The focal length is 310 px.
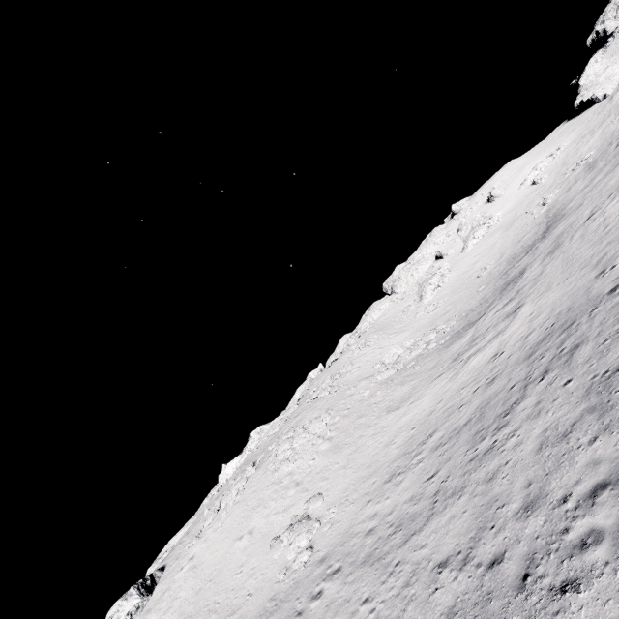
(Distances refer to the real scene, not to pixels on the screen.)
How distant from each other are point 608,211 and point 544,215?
2352cm

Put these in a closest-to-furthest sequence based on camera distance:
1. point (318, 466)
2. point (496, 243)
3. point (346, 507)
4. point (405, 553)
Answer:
1. point (405, 553)
2. point (346, 507)
3. point (318, 466)
4. point (496, 243)

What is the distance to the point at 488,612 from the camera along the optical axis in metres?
7.05

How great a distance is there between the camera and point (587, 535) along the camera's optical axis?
6.56 m

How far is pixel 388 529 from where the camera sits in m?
13.2

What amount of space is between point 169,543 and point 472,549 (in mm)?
43537

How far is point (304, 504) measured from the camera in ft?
69.2

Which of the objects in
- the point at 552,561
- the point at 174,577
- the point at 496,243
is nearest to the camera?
the point at 552,561

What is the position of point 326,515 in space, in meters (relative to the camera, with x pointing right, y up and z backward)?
(1.00, -12.19, -18.36)

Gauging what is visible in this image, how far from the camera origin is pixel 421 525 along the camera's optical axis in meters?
11.6

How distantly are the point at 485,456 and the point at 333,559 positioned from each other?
28.8 feet

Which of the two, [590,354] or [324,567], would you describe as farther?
[324,567]

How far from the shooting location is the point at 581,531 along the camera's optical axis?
22.1 feet

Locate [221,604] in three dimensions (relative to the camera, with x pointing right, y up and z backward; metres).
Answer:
(-5.22, -17.62, -18.45)

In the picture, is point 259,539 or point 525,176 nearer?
point 259,539

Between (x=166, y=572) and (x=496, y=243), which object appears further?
(x=496, y=243)

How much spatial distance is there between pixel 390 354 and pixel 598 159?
3934 centimetres

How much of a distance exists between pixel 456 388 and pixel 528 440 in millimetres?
9110

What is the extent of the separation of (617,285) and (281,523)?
922 inches

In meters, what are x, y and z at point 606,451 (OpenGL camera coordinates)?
(7.42, -3.53, -7.72)

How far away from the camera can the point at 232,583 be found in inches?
770

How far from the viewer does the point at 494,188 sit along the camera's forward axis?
214ft

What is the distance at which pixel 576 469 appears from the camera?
8.03 metres
